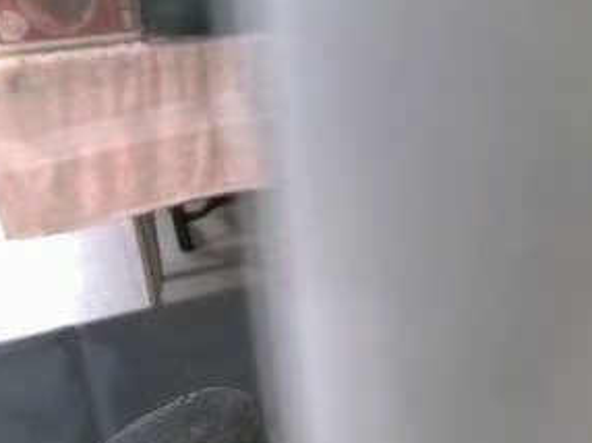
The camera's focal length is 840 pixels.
Estimate the camera's range to pixel (222,406). (in mm)
=> 88
How far is pixel (42,357) from where the picture was taken (mm)?
=> 413
What distance separates pixel (42,357) from pixel (176,98) (mm)?
=> 554
Out of pixel (176,98) and pixel (406,346), which one is the farther away?
=> pixel (176,98)
